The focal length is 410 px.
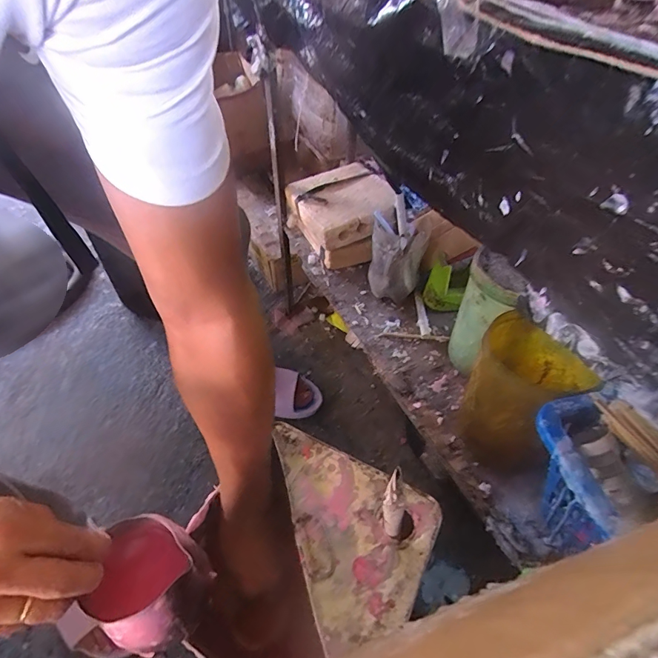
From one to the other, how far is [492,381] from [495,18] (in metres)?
0.347

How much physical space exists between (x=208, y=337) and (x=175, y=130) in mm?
167

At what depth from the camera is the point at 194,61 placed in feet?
0.713

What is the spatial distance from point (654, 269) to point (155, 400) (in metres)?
1.000

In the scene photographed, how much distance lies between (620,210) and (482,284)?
0.308 m

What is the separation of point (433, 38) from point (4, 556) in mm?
482

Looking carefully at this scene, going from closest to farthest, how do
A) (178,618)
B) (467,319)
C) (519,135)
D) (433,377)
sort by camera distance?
(519,135) → (178,618) → (467,319) → (433,377)

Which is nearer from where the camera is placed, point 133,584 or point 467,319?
point 133,584

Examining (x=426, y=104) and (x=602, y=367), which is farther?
(x=426, y=104)

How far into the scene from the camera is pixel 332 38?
487 mm

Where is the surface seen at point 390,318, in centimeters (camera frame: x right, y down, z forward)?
(11.3, -1.8, 75.7)

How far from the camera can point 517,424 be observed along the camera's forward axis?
1.552 ft

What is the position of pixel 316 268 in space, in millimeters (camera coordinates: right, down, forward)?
(-25, -123, 842)

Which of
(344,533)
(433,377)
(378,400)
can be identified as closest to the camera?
(344,533)

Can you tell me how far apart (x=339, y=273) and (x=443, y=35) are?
550 mm

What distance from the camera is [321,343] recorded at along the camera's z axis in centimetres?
111.9

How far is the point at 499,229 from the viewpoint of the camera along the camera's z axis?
36.5 cm

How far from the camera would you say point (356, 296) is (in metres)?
0.797

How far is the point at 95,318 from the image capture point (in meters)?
1.176

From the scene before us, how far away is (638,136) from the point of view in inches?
8.78

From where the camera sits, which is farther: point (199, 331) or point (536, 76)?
point (199, 331)

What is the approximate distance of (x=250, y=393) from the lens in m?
0.380

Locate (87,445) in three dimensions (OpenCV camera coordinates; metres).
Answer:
(-0.514, 0.248, 0.881)
